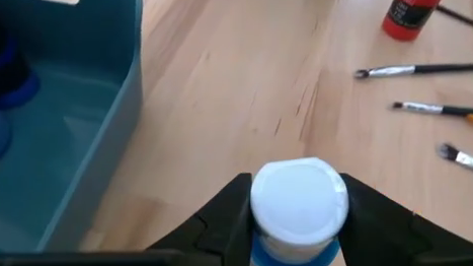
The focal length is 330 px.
The real-world width of the white cap at pixel <299, 192> is close to 26 mm.
Depth-wise, of the teal tray and the white cap at pixel <299, 192>, the nearer is the white cap.
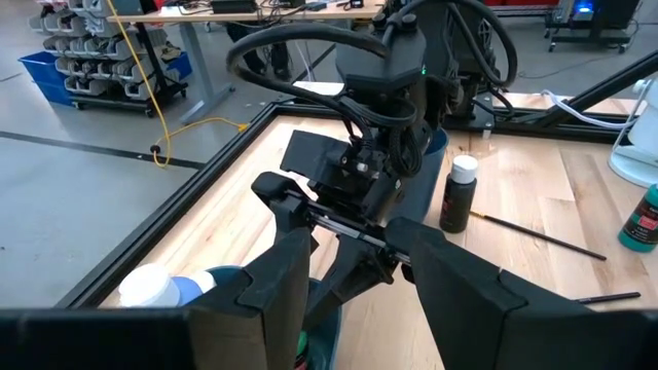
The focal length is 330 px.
The real-world width of the dark paint bottle at pixel <460, 181> is close to 33 mm.
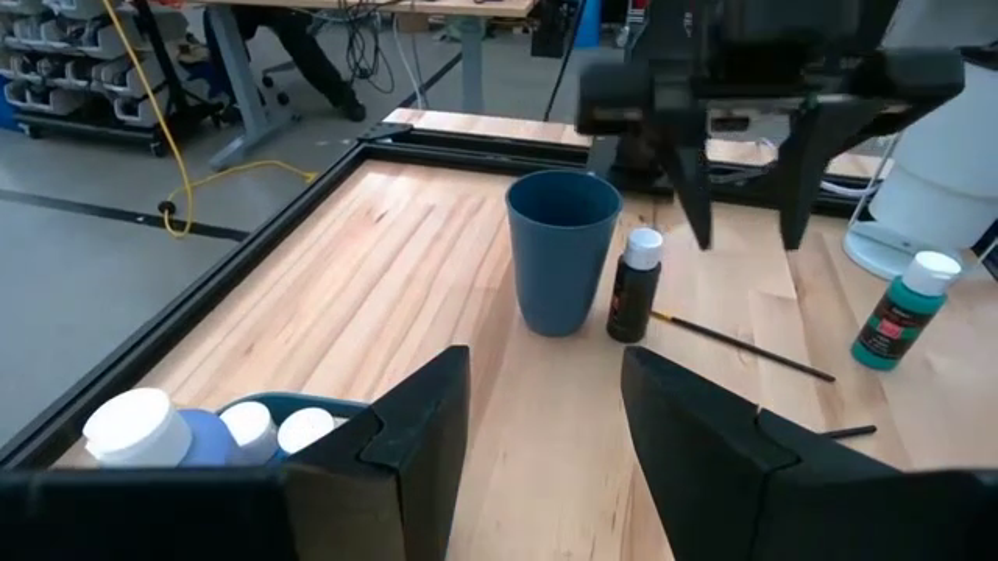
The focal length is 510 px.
The real-world width of the dark blue round cup is close to 69 mm.
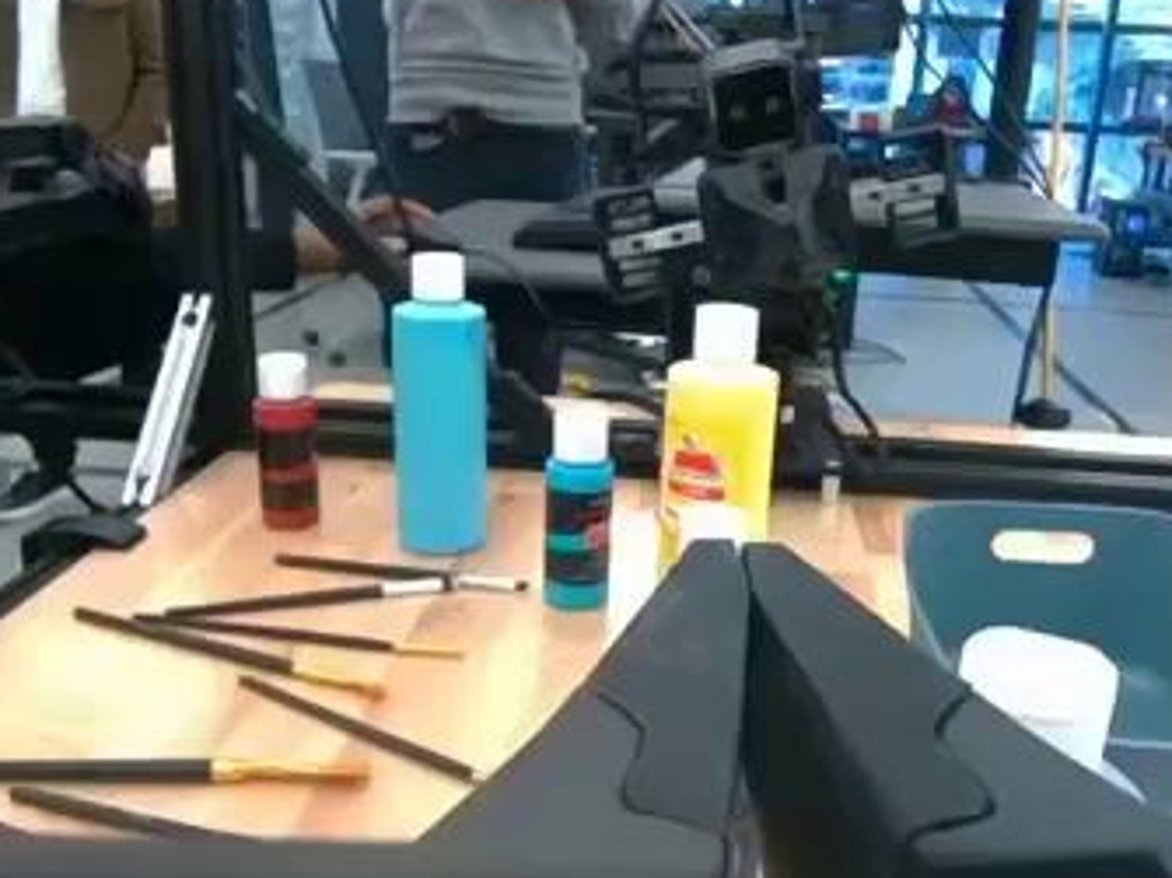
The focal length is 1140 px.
The real-world width of the blue bottle at pixel <439, 327> is close to 46 mm.
